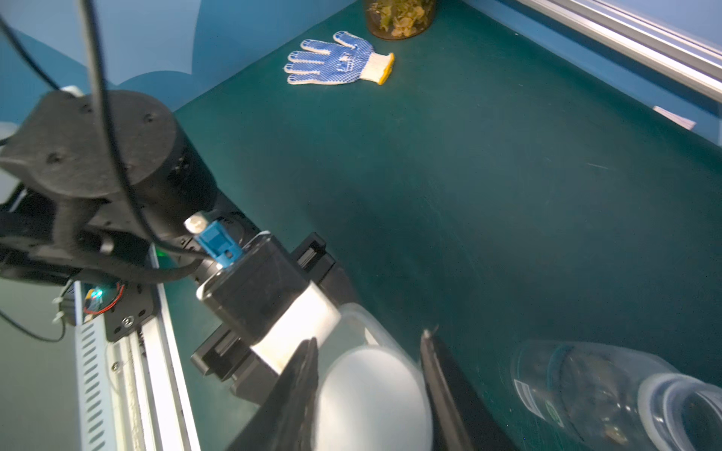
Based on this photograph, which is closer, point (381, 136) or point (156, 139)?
point (156, 139)

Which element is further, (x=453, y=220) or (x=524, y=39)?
(x=524, y=39)

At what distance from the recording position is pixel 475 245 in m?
0.331

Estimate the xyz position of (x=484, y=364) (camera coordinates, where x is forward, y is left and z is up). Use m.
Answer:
(0.277, -0.136, -0.157)

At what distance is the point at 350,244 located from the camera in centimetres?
35.7

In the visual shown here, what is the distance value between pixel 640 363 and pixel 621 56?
1.416 feet

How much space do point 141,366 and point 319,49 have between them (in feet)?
1.933

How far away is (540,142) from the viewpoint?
377 millimetres

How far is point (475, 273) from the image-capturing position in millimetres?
317

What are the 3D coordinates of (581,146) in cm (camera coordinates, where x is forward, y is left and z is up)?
(36.5, -31.8, 8.7)

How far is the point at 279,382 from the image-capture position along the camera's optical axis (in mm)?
71

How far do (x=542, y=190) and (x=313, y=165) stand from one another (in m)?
0.340

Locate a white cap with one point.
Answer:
(370,398)

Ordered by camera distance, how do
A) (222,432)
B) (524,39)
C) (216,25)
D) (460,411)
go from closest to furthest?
(460,411) < (222,432) < (524,39) < (216,25)

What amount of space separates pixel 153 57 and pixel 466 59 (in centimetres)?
60.2

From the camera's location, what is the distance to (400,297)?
1.046 feet

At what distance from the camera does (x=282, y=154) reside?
446mm

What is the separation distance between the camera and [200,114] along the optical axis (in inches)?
20.67
